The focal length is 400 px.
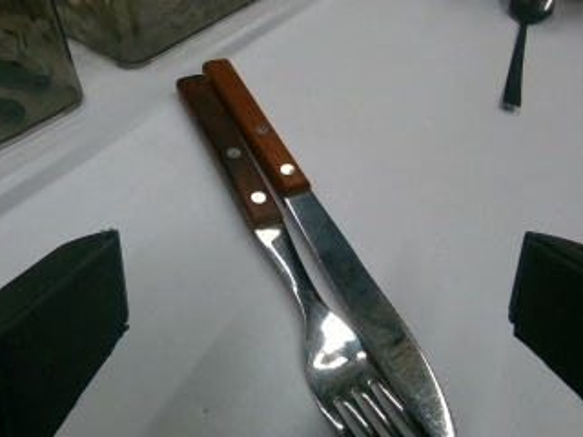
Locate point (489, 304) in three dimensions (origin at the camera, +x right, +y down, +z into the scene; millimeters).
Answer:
(73, 32, 148)

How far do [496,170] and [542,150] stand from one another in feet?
0.122

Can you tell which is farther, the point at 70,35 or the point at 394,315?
the point at 70,35

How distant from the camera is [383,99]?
0.223m

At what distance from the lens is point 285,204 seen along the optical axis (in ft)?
0.530

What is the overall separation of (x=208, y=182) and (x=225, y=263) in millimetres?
41

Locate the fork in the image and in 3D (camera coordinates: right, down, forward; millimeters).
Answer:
[325,343], at (11, 41, 129)

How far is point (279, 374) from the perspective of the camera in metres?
0.122

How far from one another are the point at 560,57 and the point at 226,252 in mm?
286

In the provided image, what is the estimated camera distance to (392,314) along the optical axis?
135 millimetres

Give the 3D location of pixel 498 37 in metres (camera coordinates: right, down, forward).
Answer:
(0.152, -0.134, 0.292)

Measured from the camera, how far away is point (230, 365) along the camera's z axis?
12.2 centimetres

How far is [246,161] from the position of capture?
166mm

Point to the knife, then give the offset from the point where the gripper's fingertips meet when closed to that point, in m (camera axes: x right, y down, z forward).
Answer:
[370,308], offset (0.019, 0.024, 0.022)

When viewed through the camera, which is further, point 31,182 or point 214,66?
point 214,66

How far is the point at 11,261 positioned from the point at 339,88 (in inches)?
7.00

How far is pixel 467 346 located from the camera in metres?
0.136

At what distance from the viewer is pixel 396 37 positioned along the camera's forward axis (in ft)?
0.895
